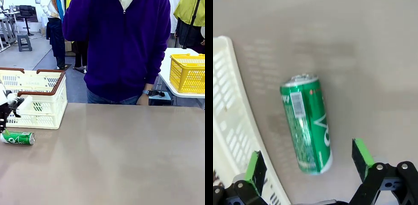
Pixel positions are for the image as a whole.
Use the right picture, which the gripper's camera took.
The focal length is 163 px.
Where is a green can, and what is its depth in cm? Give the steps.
Pixel: (306, 126)
Endpoints: (289, 128), (326, 120)
Size in pixels = √((326 - 289)² + (128 - 120)²) = 38 px
Real size ≈ 4.7 cm
Depth = focal length · real size / size in pixels = 163 · 4.7 / 38 = 20.2 cm
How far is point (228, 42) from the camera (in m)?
0.195
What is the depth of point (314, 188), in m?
0.282
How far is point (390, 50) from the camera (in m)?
0.190
